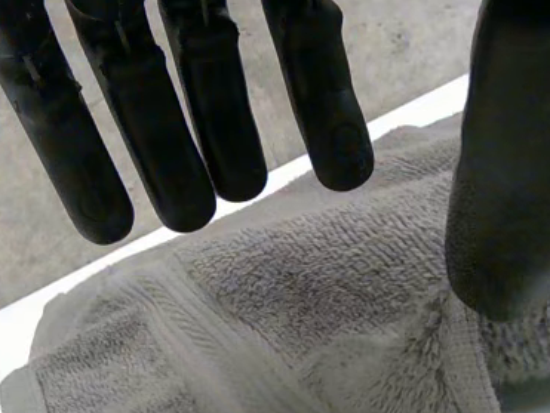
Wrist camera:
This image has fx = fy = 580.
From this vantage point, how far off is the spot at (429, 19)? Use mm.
735 mm

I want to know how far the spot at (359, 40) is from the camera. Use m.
0.70 m

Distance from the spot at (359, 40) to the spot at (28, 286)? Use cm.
46 cm

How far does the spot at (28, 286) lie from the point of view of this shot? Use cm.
59 cm

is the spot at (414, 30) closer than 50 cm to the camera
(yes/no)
no

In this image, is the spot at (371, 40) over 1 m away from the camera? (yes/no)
no

